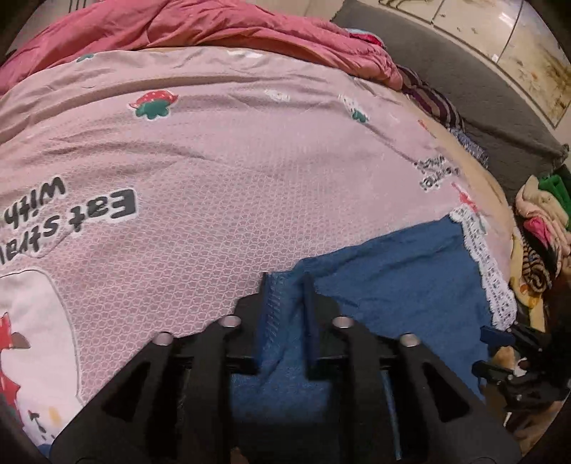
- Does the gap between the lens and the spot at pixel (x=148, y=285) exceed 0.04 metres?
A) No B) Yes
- B
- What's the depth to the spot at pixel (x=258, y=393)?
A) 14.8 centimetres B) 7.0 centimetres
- B
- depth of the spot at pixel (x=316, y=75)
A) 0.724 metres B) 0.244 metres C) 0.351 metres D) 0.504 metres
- C
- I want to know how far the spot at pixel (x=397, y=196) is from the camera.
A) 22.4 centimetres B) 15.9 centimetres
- A
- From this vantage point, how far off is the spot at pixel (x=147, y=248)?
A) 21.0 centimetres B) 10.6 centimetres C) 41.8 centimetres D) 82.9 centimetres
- B
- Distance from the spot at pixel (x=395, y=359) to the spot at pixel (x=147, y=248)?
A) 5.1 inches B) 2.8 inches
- A
